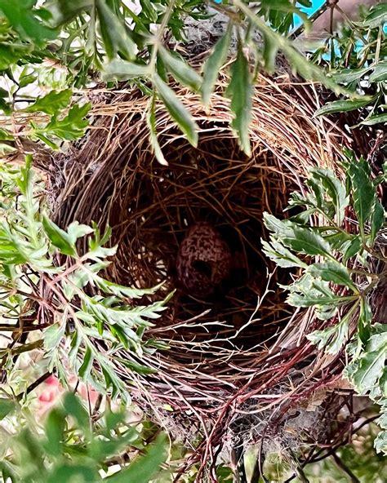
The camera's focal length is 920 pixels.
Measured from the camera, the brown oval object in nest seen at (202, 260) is 28.4 centimeters away.
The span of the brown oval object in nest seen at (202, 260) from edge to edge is 1.7 centimeters.
